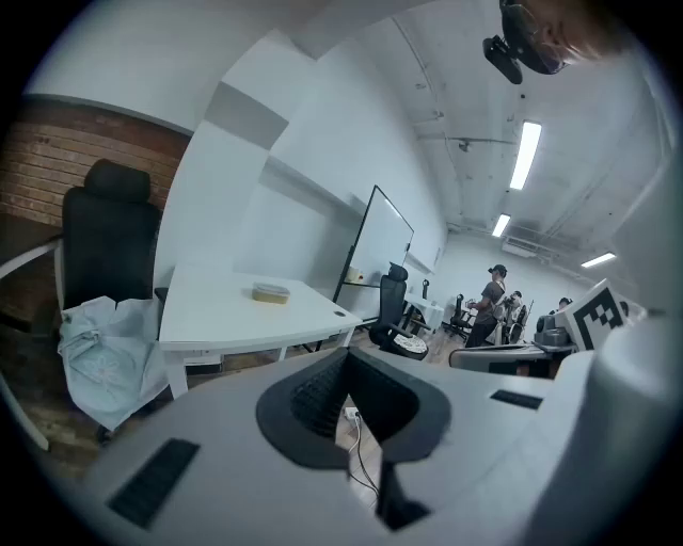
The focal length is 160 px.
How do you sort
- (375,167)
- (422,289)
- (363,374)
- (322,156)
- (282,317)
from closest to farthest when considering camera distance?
(363,374)
(282,317)
(322,156)
(375,167)
(422,289)

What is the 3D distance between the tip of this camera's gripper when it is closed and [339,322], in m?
0.612

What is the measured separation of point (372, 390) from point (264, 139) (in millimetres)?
1042

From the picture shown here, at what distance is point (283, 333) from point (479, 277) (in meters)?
4.935

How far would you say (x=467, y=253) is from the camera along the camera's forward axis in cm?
381.4

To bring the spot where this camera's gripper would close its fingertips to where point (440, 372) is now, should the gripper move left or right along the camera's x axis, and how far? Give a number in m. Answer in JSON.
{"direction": "right", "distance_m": 0.039}

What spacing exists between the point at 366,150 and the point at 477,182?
8.111ft

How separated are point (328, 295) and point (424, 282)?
2569 mm

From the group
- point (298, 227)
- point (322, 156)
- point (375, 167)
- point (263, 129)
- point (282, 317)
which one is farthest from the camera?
point (375, 167)

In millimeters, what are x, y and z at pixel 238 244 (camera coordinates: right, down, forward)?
(-673, -170, 933)

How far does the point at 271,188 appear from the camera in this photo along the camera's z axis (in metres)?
0.966

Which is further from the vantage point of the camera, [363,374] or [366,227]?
[366,227]

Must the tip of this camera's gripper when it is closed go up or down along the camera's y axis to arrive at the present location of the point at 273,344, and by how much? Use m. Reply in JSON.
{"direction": "down", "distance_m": 0.168}

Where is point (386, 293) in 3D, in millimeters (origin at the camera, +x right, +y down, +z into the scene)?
(409, 211, 1443)

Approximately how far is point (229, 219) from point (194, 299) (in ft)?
1.595

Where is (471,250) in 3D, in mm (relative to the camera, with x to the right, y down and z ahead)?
(3590, -584, 3774)

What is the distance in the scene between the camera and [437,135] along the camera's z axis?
1.596 m

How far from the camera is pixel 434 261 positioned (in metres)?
3.796

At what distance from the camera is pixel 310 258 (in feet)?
4.524

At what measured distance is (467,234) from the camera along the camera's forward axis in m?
3.878

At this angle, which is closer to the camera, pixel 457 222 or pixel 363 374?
pixel 363 374

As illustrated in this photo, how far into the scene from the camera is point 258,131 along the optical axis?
23.81 inches

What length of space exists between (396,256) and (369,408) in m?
1.899

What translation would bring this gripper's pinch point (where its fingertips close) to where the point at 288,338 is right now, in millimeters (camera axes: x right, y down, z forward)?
(-176, 159, 359)

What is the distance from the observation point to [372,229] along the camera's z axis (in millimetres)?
1363

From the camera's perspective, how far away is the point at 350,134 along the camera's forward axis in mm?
1081

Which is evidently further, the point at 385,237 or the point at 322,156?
the point at 385,237
